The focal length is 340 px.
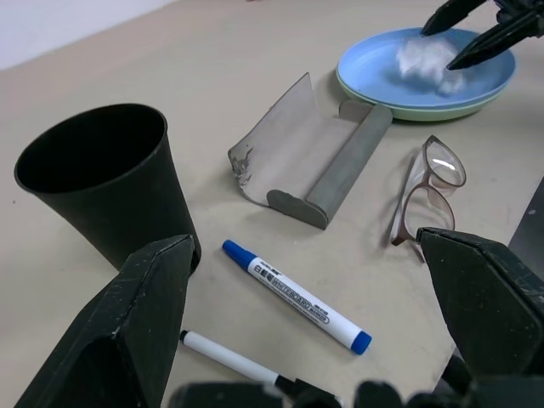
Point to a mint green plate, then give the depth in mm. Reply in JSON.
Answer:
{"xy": [408, 108], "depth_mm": 318}

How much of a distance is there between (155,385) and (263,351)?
0.465ft

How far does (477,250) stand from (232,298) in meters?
0.173

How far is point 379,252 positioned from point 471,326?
0.539 feet

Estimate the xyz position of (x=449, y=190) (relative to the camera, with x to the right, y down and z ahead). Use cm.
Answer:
(14.4, -1.2, 26.9)

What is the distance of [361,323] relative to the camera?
0.208 meters

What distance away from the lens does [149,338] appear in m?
0.068

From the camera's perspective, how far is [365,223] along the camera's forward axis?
255 mm

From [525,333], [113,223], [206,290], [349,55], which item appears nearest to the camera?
[525,333]

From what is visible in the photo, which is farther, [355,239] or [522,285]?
[355,239]

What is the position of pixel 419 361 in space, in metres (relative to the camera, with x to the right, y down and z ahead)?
(0.085, 0.090, 0.191)

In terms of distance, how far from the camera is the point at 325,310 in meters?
0.206

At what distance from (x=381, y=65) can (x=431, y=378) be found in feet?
1.108

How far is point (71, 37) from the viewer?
60.2 centimetres

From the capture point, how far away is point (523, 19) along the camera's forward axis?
286 millimetres

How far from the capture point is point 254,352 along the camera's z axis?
0.200 meters

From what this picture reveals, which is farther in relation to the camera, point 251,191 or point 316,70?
point 316,70

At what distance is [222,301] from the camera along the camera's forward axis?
0.223 meters
